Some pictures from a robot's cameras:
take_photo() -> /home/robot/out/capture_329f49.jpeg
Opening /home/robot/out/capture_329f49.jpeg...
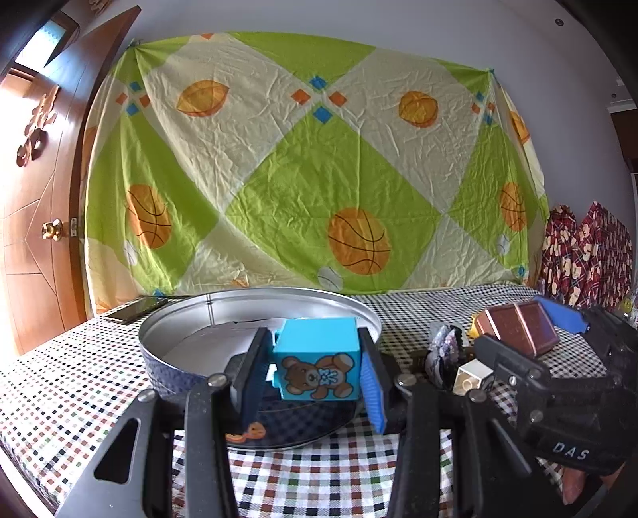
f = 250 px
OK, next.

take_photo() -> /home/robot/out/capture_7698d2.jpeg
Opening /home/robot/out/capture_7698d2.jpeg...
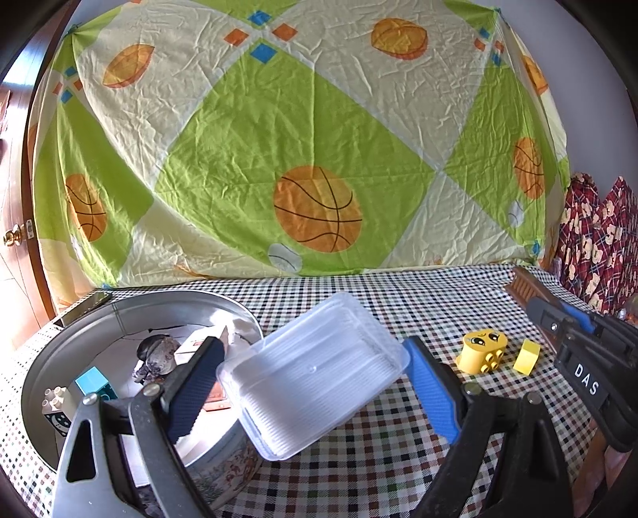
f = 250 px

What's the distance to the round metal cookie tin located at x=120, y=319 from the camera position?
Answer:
24.8 centimeters
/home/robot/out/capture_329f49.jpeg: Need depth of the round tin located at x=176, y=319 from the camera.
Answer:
30.1 centimeters
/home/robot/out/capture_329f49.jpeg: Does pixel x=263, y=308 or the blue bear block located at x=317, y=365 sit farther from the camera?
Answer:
pixel x=263, y=308
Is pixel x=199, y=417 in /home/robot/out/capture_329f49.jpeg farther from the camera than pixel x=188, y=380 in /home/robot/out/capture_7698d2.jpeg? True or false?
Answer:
false
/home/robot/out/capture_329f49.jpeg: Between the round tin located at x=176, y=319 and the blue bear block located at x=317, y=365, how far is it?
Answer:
28.0 centimeters
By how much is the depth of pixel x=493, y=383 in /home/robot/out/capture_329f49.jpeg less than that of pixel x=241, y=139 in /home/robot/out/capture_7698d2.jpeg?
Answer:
16.4 centimeters
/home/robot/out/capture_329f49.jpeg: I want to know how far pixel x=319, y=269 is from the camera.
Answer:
57.6 centimeters
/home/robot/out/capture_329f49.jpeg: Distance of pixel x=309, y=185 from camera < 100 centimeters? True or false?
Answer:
true
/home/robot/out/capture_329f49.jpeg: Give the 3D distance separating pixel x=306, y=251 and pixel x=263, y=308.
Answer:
20.7 centimeters
